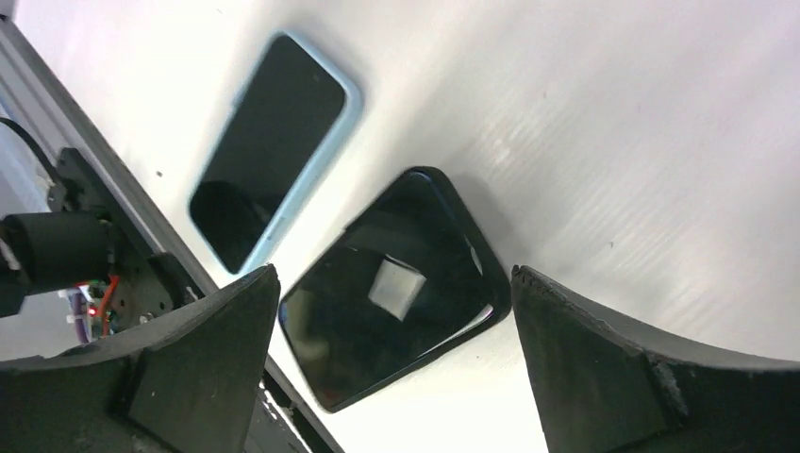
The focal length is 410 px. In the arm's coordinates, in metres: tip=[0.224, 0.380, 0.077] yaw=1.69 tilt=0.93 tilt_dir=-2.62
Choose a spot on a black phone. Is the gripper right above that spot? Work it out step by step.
Black phone: at (368, 330)
Where the gripper would land: (443, 258)
Offset right in the picture ≈ -0.044 m
Offset up in the picture ≈ -0.042 m
Picture right, in the arm's axes = (cos(yaw), sin(yaw)) = (cos(1.69), sin(1.69)) = (-0.119, 0.993)
Picture up, in the arm's axes = (-sin(yaw), cos(yaw)) = (-0.993, -0.119)
Move = offset right · picture right + offset up · picture up = -0.044 · (-0.119, 0.993) + (-0.042) · (-0.993, -0.119) = (0.047, -0.039) m
New position = tip + move = (0.224, 0.380) + (0.047, -0.039) = (0.271, 0.341) m
Length of the move = √(0.047² + (-0.039)²) = 0.061 m
Lined up (within 0.02 m)? 0.061 ≥ 0.02, so no
